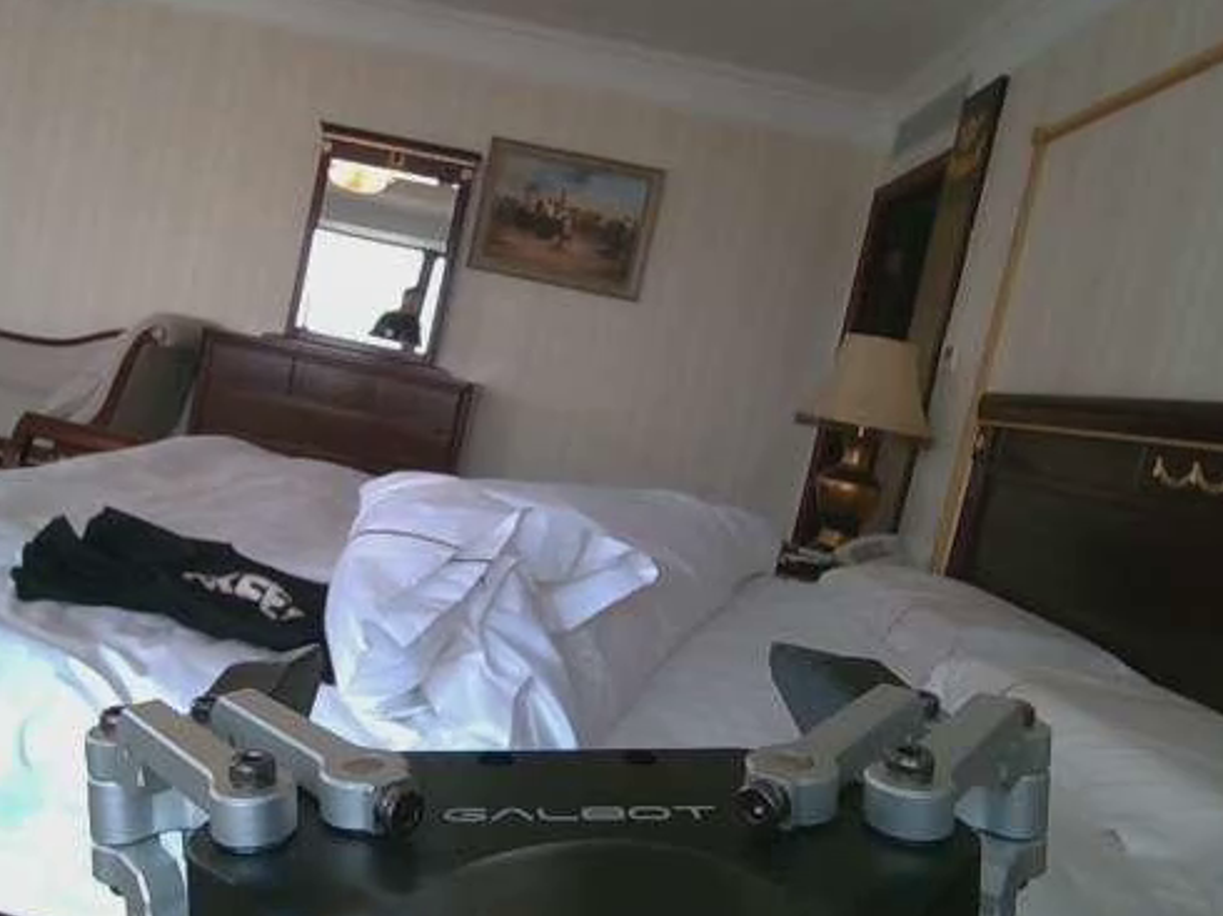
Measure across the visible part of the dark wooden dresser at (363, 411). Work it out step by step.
True size: about 109.7 cm
Opposite edges: (198, 378), (465, 432)
Size in pixels = sqrt((465 - 198)^2 + (432 - 378)^2) = 272 px
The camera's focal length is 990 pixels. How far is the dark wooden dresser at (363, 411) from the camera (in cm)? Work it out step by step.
Depth = focal length * true size / size in pixels = 990 * 109.7 / 272 = 399.3 cm
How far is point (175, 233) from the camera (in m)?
4.357
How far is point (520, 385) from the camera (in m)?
4.360
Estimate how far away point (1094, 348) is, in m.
2.285
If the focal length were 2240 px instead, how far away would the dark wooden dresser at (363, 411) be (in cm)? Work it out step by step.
Depth = focal length * true size / size in pixels = 2240 * 109.7 / 272 = 903.4 cm
